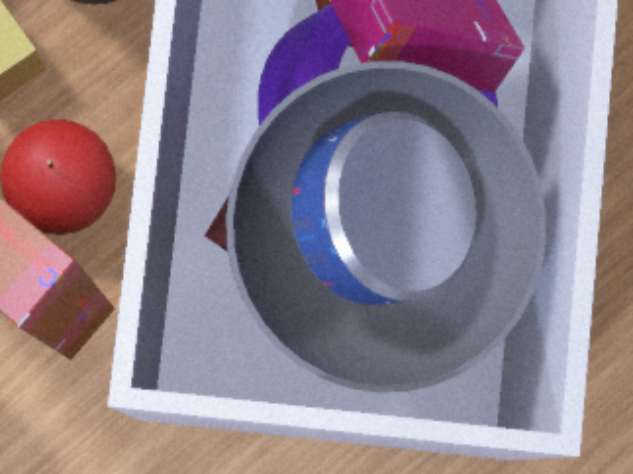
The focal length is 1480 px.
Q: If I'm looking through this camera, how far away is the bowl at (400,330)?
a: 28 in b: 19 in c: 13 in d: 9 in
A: a: 28 in
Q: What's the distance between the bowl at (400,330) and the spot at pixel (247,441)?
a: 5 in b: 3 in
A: a: 5 in
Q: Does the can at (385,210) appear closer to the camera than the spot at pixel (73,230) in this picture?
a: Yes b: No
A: a: Yes
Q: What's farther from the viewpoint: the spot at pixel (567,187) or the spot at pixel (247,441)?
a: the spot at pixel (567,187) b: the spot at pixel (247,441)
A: b: the spot at pixel (247,441)
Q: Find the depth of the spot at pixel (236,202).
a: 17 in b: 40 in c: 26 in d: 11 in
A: c: 26 in
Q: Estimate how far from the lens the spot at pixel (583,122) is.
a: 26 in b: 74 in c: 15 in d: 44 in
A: a: 26 in
